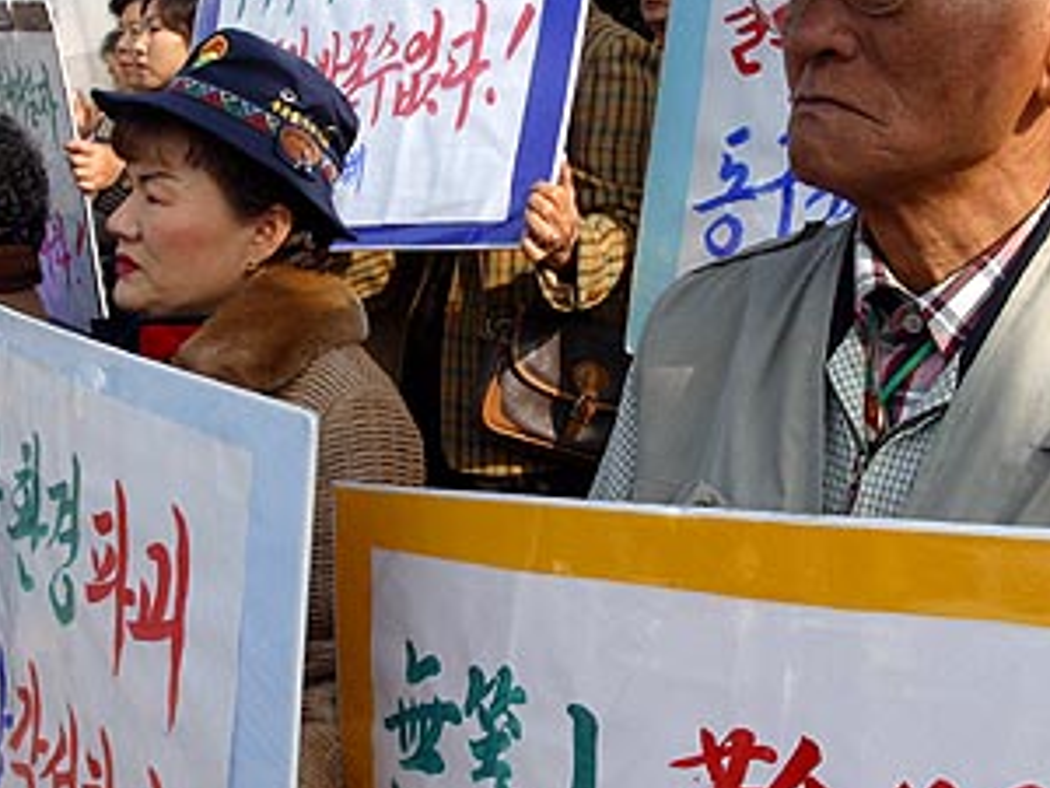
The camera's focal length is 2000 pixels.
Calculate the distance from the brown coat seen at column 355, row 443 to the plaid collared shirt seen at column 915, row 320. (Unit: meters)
0.44
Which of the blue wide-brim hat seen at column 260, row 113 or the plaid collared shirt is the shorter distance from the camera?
plaid collared shirt
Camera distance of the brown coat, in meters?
1.50
